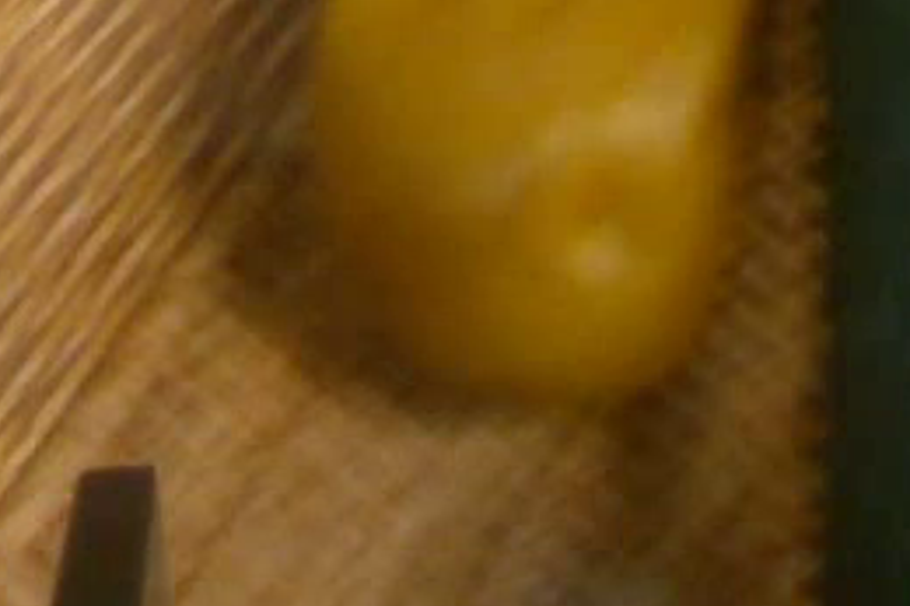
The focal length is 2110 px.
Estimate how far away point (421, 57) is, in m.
0.242
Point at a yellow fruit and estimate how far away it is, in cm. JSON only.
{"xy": [551, 85], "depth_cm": 23.9}
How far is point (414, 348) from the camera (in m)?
0.254
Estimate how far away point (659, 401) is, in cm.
27.7
